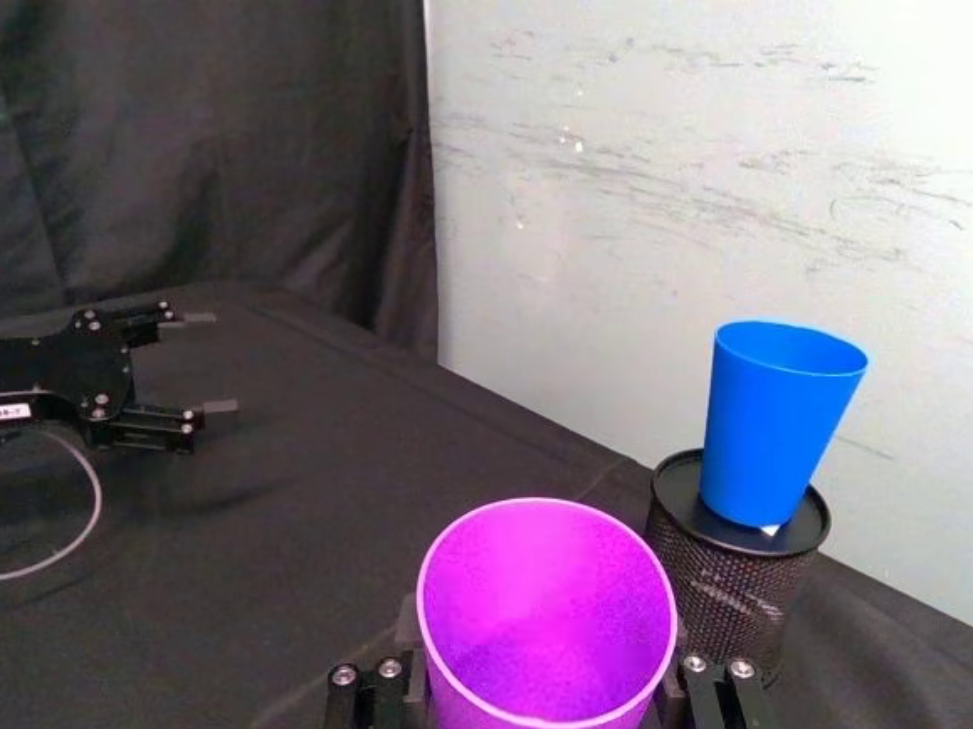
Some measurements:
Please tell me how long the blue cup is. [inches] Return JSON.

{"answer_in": 3.7}

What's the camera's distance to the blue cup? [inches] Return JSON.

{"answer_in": 10.3}

